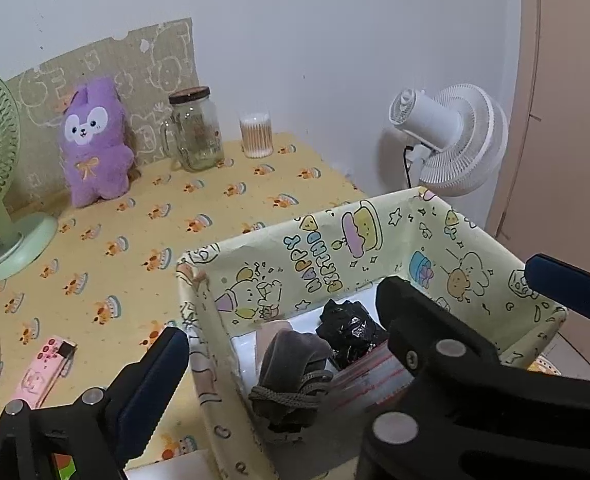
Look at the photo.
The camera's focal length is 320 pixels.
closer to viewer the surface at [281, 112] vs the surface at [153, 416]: The surface at [153, 416]
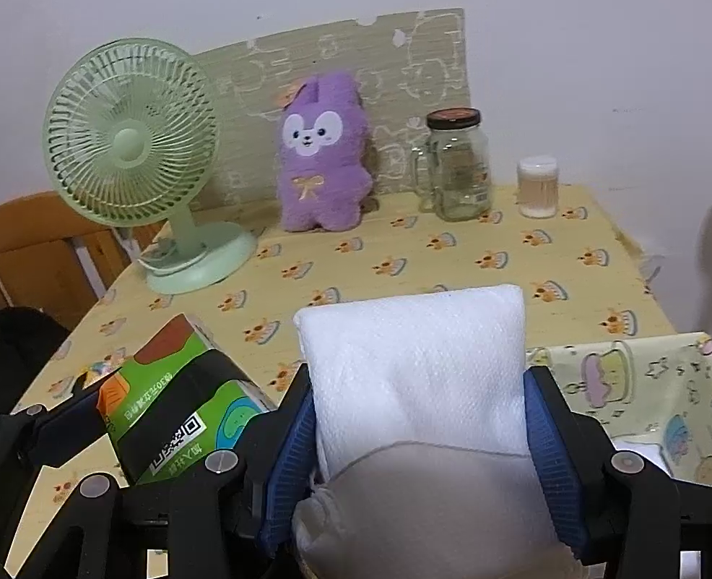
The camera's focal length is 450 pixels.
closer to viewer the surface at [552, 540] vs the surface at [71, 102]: The surface at [552, 540]
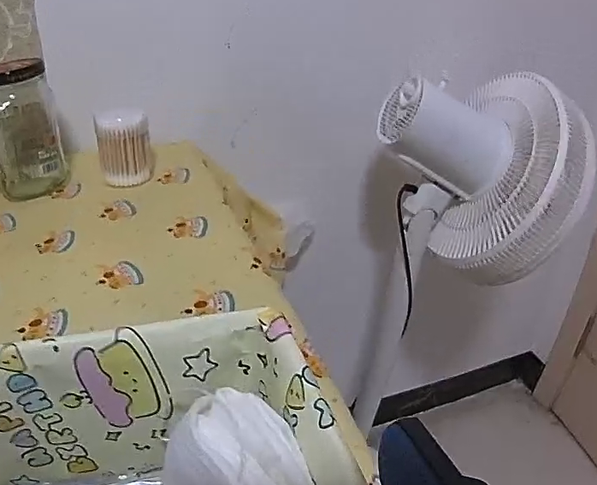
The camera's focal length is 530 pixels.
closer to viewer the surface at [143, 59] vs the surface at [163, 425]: The surface at [163, 425]
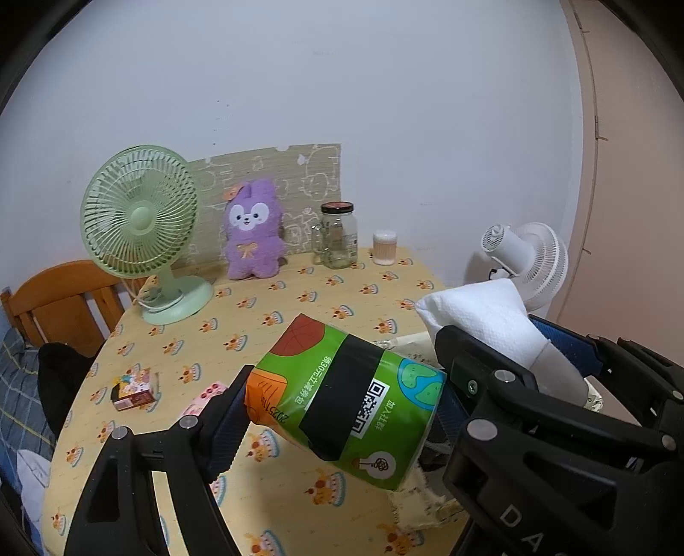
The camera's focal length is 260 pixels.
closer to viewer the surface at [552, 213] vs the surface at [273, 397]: The surface at [273, 397]
